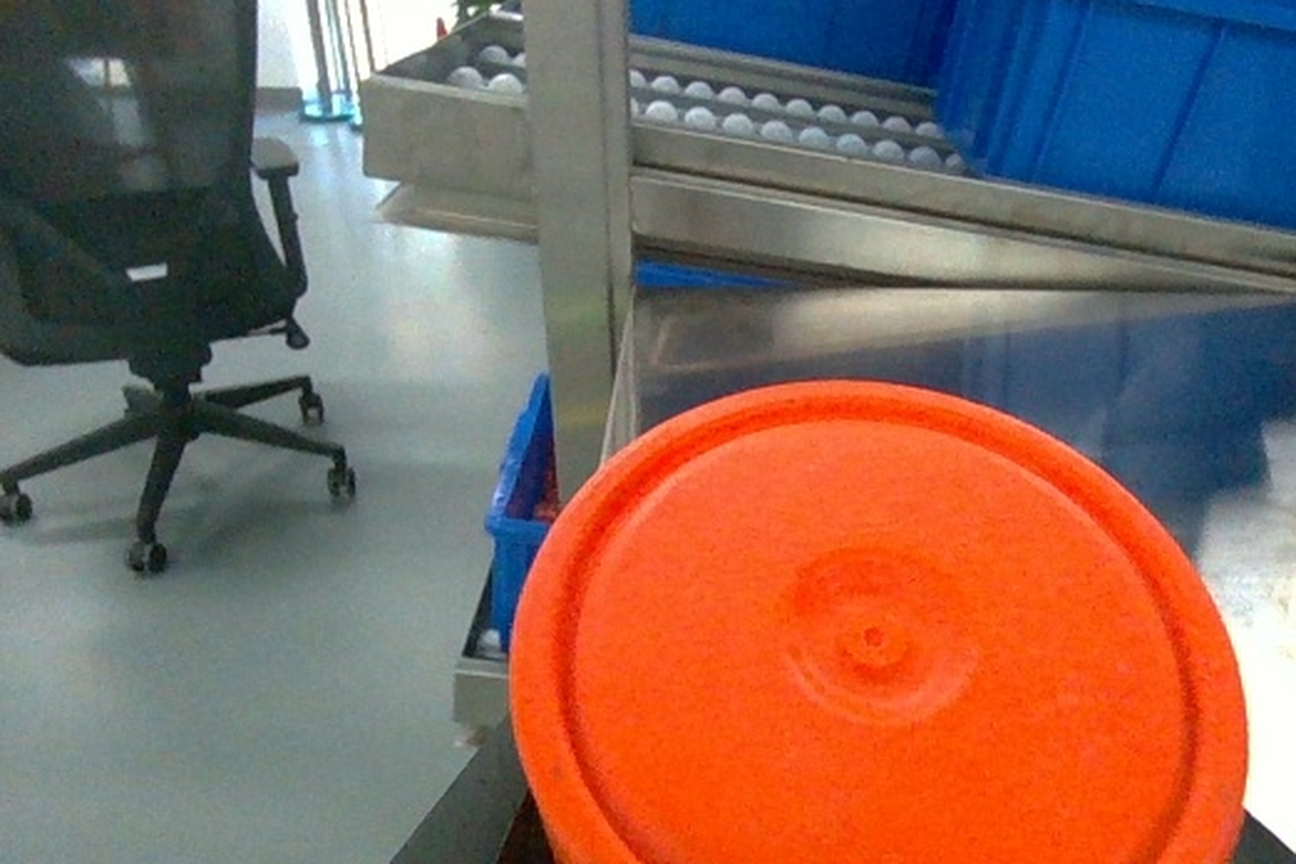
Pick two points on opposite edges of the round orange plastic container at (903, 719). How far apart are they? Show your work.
Physical size: about 4.8 cm
Edges: (512, 719), (1245, 719)
Apparent size = 1245 - 512 = 733 px
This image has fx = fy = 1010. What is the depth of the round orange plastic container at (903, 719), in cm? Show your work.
Depth = focal length * physical size / apparent size = 1010 * 4.8 / 733 = 6.6 cm
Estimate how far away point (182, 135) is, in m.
1.597
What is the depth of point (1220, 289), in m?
0.754
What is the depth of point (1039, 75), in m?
0.757
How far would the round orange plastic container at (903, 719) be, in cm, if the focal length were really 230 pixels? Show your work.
Depth = focal length * physical size / apparent size = 230 * 4.8 / 733 = 1.5 cm
